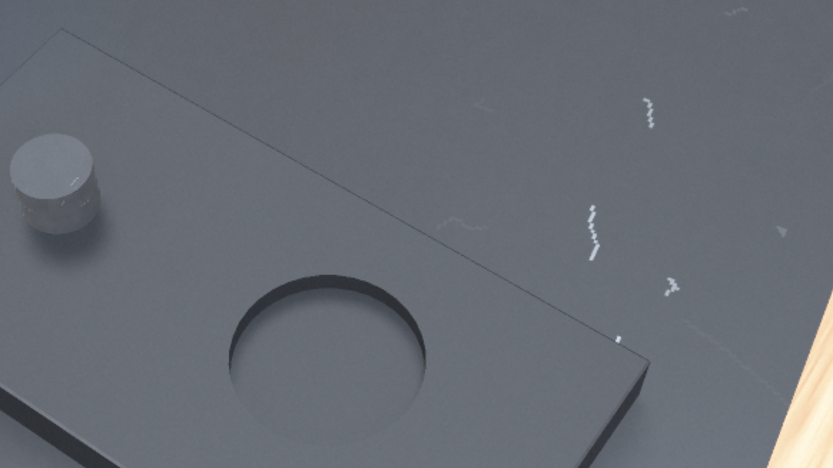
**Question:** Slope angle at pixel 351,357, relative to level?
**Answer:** 0°

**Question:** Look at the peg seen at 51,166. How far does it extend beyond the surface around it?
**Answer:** 1.1 cm

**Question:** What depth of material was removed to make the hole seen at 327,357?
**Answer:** 0.5 cm

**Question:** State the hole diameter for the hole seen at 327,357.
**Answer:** 3.6 cm

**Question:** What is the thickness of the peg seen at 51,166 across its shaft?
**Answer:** 1.6 cm

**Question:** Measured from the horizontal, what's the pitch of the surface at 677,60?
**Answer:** 0°

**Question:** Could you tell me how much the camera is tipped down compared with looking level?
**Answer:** 55°

